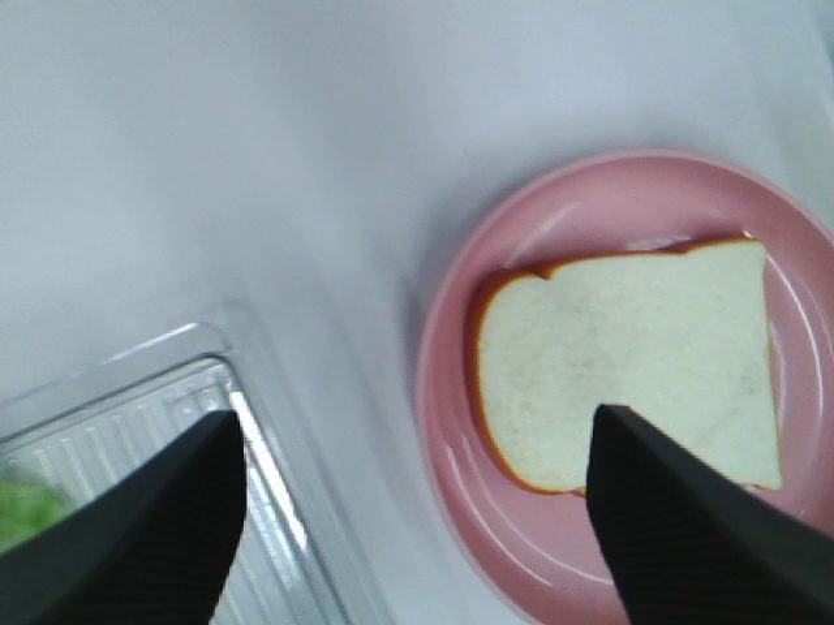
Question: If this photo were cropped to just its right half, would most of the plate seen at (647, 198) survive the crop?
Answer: Yes

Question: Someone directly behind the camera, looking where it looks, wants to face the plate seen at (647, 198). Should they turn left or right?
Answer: Right

